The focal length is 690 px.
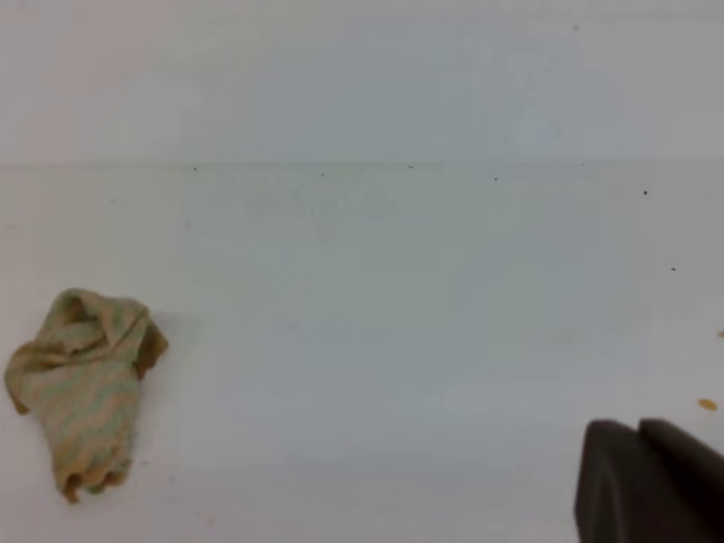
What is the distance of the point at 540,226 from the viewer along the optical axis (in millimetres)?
418

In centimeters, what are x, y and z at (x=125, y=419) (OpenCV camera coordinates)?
(-10.5, 6.0, 32.5)

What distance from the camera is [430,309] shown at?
0.394 m

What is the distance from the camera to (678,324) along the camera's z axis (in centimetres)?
37.5

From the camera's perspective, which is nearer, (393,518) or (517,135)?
(393,518)

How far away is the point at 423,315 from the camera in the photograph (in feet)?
1.286

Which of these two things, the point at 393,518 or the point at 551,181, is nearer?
the point at 393,518

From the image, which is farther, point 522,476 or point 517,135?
point 517,135

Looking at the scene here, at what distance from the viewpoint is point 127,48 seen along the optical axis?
410 mm

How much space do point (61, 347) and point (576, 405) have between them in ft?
0.836

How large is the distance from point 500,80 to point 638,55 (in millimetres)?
78

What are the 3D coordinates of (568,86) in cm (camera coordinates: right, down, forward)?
(13.1, -12.3, 41.5)

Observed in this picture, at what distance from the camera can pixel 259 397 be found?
357 millimetres

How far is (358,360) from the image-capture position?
37.4cm

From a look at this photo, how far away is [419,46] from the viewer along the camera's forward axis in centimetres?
40.0

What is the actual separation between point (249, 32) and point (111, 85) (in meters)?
0.097

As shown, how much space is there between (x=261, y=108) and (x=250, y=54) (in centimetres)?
3.6

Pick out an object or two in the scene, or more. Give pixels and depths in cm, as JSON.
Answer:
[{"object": "rag", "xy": [82, 378], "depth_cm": 32.4}, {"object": "small orange droplet", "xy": [707, 403], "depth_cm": 34.1}]
